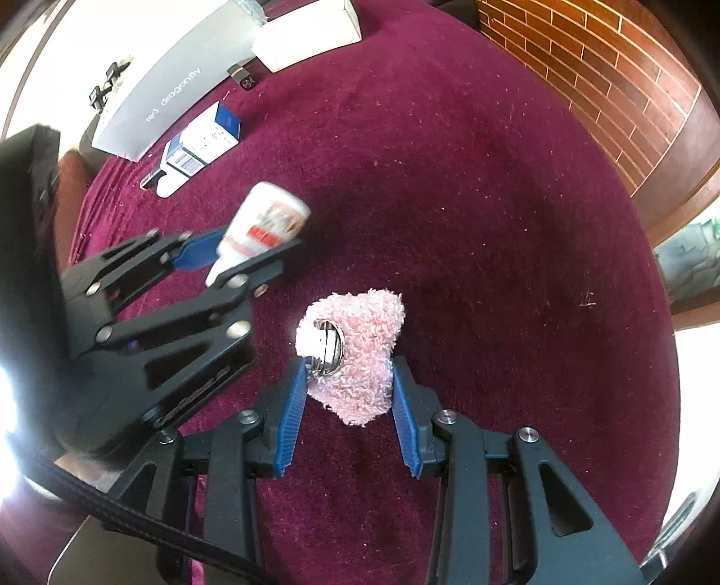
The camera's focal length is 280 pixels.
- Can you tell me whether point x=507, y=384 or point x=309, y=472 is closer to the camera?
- point x=507, y=384
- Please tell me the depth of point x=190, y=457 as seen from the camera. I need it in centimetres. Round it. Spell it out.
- six centimetres
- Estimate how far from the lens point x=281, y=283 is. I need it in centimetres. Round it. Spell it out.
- sixteen centimetres
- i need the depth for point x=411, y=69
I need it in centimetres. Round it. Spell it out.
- fifteen centimetres
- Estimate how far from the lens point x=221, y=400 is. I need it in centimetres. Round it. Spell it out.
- seventeen centimetres
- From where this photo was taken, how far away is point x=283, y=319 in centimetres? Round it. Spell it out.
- sixteen centimetres
